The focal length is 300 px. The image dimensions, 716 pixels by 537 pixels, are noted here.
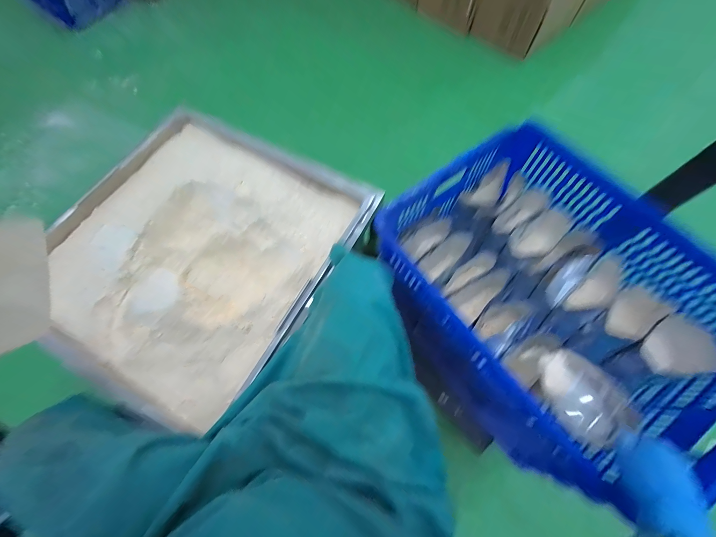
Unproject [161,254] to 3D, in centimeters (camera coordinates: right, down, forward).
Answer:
(-45.7, -3.2, 70.1)

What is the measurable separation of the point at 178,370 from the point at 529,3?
5.936 feet

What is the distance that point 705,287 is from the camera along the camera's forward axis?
535 mm

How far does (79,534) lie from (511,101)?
1.641m

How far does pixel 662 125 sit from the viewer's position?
98.2 cm

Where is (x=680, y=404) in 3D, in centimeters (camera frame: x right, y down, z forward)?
(58.4, 24.7, 54.6)

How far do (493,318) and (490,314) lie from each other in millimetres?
32

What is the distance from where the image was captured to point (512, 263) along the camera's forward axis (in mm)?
688

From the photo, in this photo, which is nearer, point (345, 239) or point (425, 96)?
point (345, 239)

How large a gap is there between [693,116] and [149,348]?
161.5cm

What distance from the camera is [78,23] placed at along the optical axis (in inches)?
69.61

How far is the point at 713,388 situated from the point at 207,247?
103.5 cm

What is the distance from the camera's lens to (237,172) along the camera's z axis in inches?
29.33

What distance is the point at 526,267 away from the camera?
26.21 inches

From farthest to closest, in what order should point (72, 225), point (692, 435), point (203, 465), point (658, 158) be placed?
point (658, 158) → point (72, 225) → point (692, 435) → point (203, 465)

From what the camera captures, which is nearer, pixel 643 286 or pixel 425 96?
pixel 643 286

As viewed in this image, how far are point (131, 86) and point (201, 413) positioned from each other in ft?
6.097

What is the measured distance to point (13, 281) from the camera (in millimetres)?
419

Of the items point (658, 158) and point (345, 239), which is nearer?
point (345, 239)

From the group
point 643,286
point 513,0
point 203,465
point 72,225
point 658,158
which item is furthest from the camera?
point 513,0

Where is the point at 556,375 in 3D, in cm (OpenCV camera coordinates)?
(35.1, 18.8, 53.2)

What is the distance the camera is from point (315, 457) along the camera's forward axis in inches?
15.66

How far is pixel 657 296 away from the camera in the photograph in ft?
2.014
